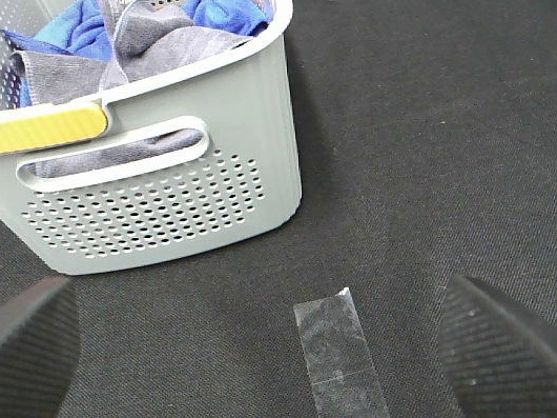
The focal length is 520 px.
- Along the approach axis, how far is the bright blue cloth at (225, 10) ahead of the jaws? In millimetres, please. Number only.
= 430
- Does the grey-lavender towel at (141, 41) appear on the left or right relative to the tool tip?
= left
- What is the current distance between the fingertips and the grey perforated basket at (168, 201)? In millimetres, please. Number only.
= 257
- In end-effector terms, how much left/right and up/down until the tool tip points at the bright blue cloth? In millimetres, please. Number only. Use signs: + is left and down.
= +27, -45
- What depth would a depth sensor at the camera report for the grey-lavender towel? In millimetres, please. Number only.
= 452
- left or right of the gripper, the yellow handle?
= left
